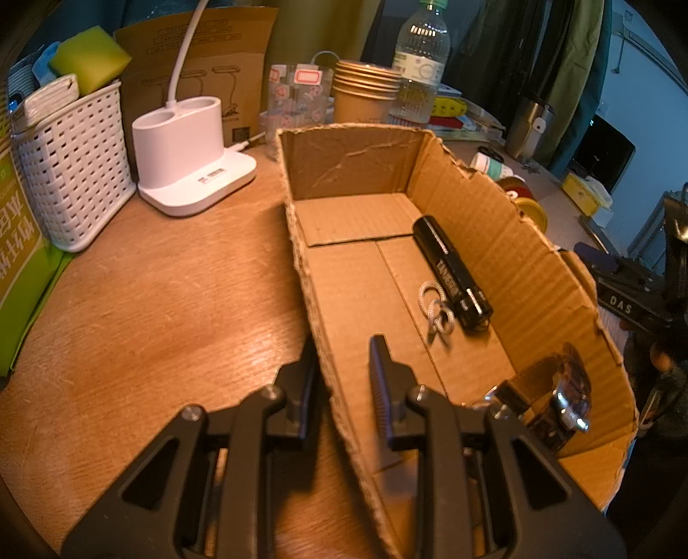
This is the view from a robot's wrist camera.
### Between the corrugated box located at (508, 258) and the spot at (232, 362), what's the distance, in cm? Number only.
16.7

### For this image, determine the depth of the spot at (274, 250). Use cm. Number only.
17.1

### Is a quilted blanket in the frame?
no

### Is a black flashlight visible?
yes

